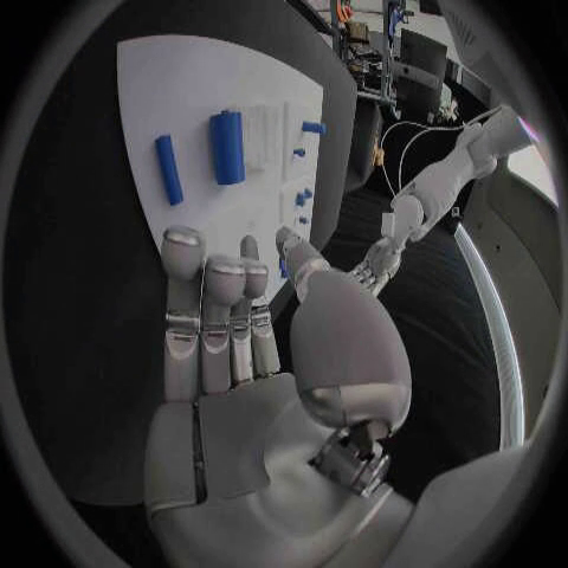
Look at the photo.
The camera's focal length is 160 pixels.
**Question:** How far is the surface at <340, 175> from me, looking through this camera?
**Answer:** 22.3 in

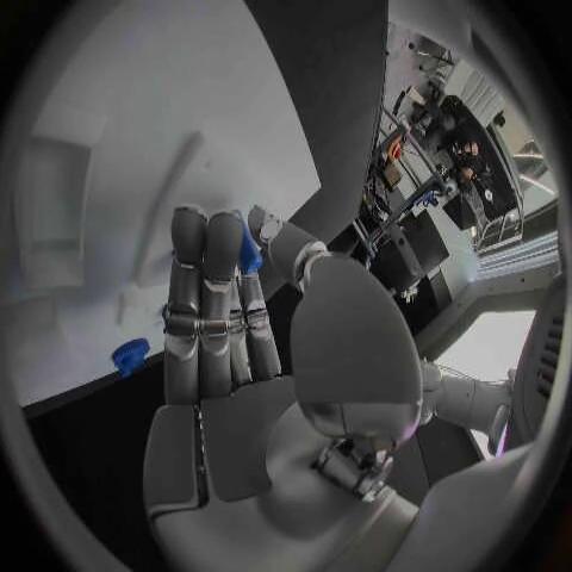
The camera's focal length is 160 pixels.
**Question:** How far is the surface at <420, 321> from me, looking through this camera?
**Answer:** 89.2 in

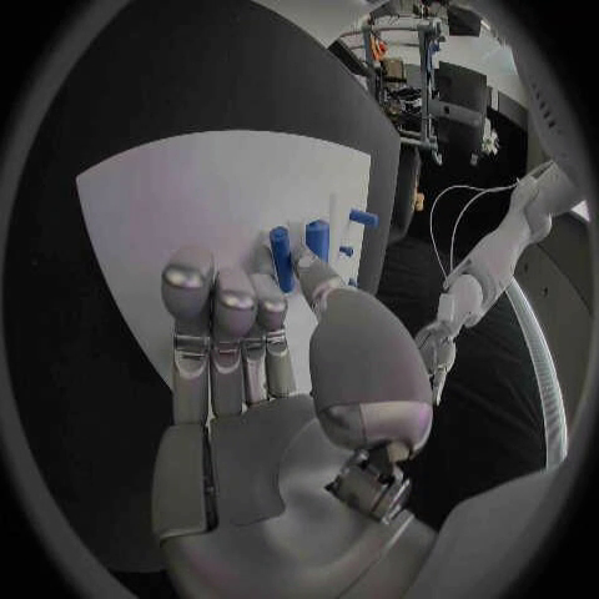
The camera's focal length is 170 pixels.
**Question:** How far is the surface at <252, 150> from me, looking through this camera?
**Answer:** 4.1 in

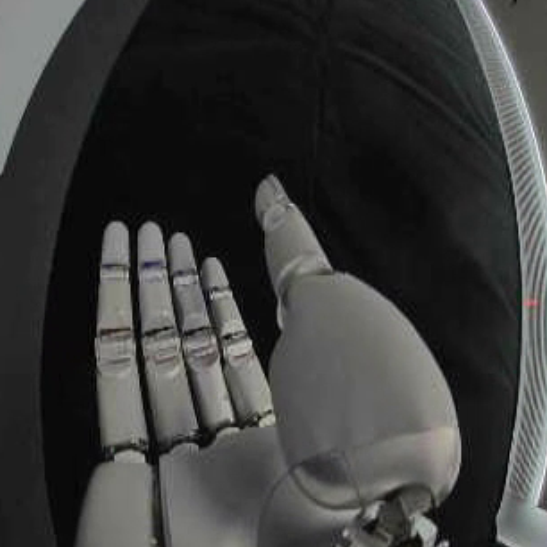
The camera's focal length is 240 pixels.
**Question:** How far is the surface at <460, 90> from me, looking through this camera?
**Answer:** 38.2 in

